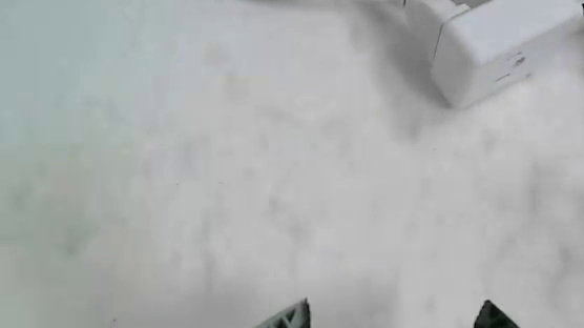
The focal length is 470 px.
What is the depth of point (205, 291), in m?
0.166
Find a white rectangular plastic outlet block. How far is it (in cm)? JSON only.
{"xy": [494, 45], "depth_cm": 16.2}
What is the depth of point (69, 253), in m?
0.176
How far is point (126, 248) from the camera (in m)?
0.174
